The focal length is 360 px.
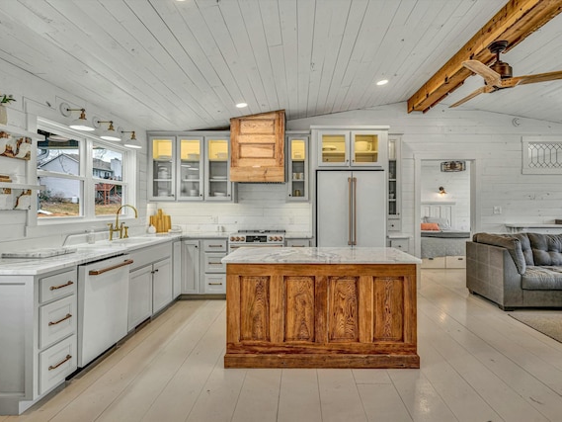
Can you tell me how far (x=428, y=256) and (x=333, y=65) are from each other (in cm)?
437

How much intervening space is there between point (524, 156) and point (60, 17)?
6642mm

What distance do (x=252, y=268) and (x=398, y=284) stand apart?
1.14 meters

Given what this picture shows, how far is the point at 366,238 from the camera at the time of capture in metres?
4.86

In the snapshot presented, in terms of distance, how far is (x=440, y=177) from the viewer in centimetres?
967

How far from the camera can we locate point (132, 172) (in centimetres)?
480

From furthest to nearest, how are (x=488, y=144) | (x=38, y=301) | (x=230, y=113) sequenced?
(x=488, y=144) → (x=230, y=113) → (x=38, y=301)

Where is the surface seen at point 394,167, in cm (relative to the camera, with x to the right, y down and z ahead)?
(172, -66, 538)

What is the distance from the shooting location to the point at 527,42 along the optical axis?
3.69m

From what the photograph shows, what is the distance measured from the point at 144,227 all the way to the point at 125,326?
2.03 m

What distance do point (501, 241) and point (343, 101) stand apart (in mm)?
2818

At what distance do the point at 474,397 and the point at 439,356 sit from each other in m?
0.66

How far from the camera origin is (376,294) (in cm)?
276

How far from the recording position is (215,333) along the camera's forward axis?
11.6 ft

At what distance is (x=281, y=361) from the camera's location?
2.76 m

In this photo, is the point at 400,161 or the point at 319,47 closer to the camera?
the point at 319,47

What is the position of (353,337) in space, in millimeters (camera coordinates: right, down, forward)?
(562, 984, 2770)

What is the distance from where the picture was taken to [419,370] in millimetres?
2692

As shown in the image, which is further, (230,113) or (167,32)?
(230,113)

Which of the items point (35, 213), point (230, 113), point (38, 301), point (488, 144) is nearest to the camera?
point (38, 301)

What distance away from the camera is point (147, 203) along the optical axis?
5154 mm

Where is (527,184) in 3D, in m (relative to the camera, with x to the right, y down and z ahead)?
(4.17, -0.45, 5.97)
